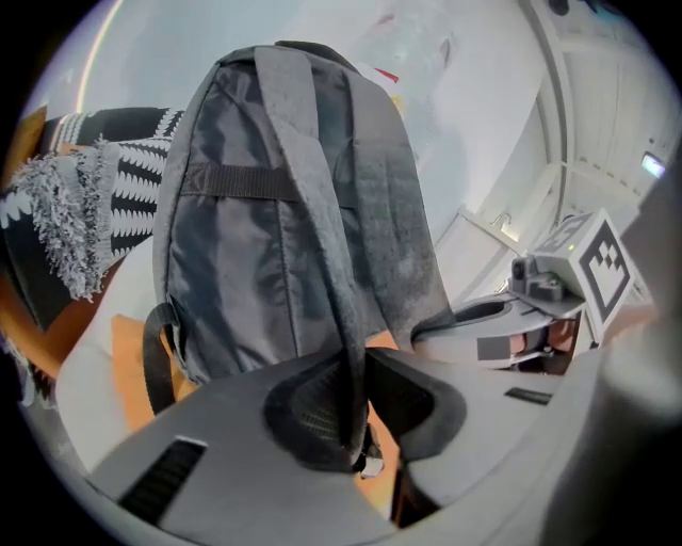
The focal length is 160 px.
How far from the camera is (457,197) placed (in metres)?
0.828

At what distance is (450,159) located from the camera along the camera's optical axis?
648 millimetres

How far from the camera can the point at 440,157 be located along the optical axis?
2.060 ft

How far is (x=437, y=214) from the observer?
0.865m

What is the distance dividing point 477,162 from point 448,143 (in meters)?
0.314

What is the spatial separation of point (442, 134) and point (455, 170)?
221mm

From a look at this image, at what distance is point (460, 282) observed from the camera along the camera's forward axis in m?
0.888

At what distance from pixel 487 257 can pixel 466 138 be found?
0.670 m

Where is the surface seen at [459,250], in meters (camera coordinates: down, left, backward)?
(-0.121, -0.713, -0.900)

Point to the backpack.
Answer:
(266, 235)

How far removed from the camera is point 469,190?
0.817m

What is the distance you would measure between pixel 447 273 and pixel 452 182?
1.863 ft

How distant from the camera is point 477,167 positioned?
721 mm

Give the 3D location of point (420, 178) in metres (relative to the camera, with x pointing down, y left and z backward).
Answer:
(-0.435, -0.348, -0.674)

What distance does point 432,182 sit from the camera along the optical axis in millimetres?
713
